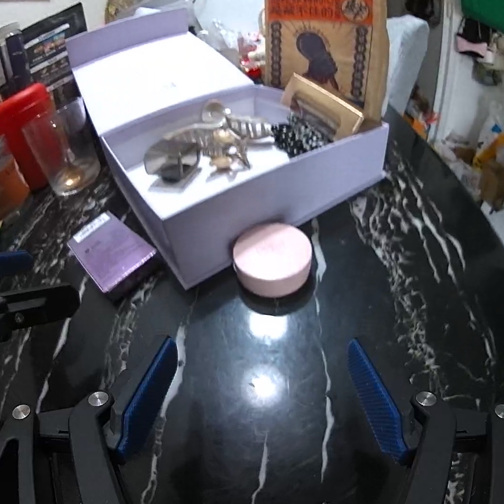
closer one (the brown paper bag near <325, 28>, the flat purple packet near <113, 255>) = the flat purple packet
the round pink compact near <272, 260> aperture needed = 5 cm
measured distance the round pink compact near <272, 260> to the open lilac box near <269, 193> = 5 cm
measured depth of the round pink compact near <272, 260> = 18 cm
